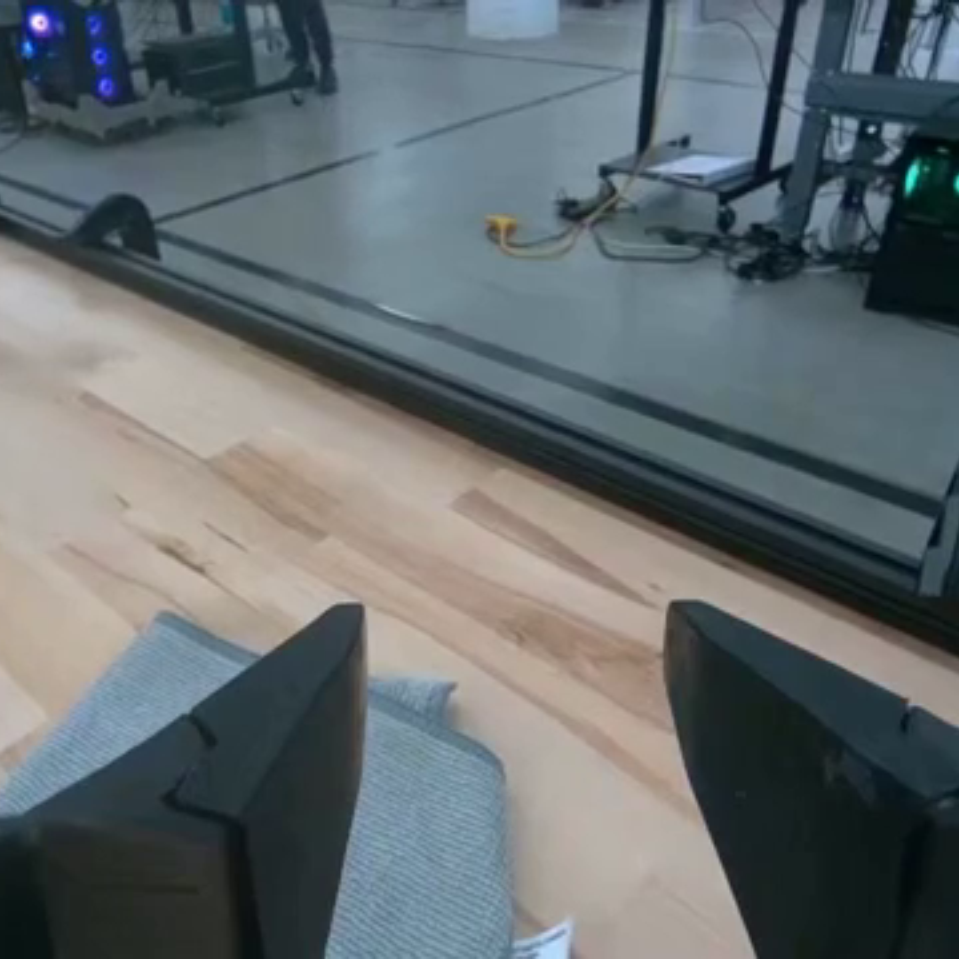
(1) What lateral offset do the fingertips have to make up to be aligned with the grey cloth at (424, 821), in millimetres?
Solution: 14 millimetres to the left
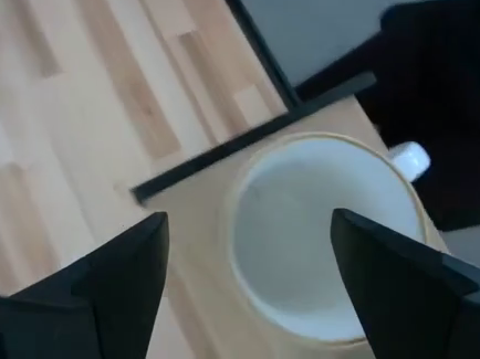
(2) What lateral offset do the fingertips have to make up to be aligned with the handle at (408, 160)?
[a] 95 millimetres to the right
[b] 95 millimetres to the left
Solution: a
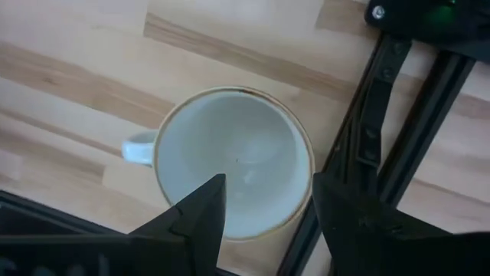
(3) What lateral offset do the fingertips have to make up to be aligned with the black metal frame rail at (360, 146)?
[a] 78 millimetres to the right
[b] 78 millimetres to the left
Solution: a
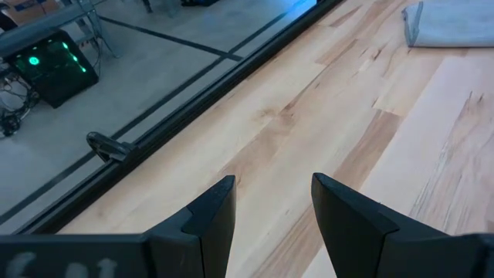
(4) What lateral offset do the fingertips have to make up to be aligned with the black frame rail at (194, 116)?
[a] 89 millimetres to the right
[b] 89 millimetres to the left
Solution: b
